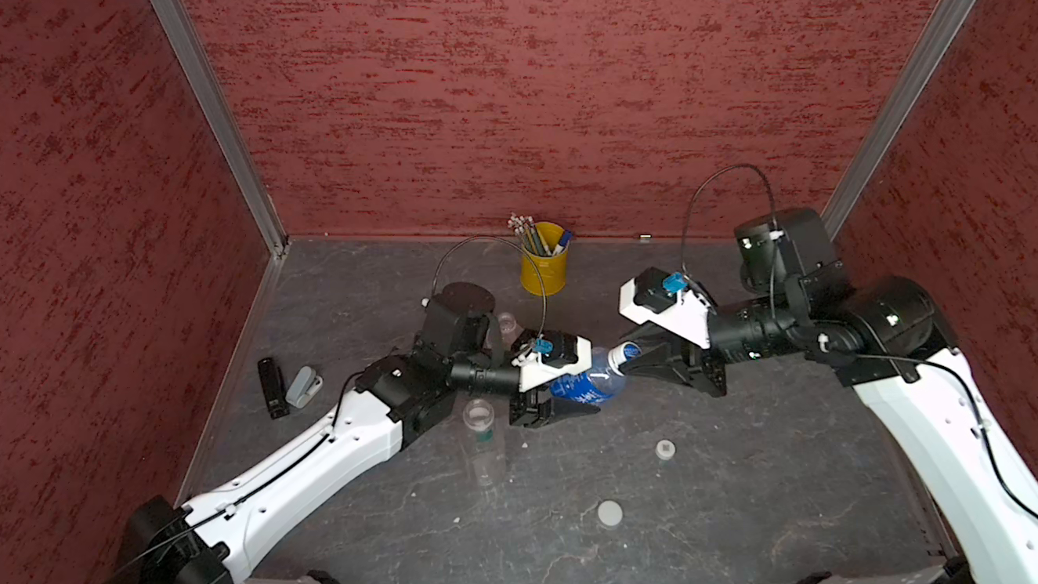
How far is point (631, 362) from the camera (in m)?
0.589
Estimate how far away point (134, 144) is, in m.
0.817
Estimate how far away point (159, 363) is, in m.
0.871
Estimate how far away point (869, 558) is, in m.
0.836
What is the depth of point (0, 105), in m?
0.606
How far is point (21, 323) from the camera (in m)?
0.633
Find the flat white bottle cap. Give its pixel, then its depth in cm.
(610, 513), 86.7 cm
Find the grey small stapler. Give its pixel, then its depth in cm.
(307, 385), 97.1 cm
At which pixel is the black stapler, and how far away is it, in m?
(273, 382), 0.971 m
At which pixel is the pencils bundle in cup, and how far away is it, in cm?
(527, 230), 101.6 cm
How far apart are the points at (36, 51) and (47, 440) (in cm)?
45.1
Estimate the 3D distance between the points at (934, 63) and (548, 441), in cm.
88.6
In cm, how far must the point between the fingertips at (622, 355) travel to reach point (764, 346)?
15.1
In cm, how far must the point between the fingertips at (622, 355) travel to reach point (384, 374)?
25.3
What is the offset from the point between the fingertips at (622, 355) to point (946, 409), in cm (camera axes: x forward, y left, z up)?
-21.4, -19.4, -1.5
